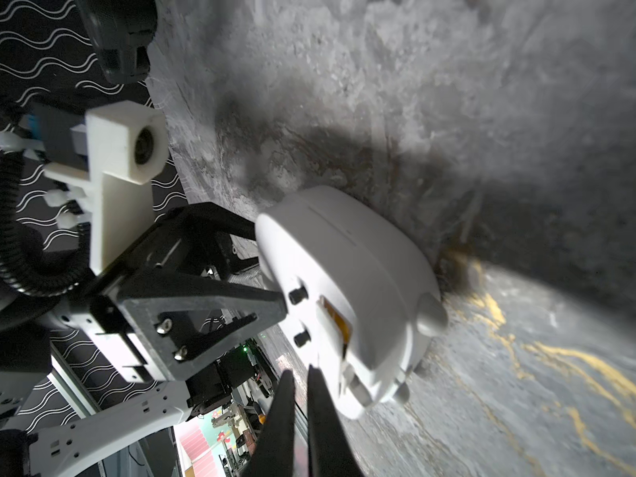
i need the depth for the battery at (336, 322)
101 mm
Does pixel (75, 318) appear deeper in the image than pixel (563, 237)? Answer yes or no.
yes
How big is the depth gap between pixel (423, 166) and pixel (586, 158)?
32 mm
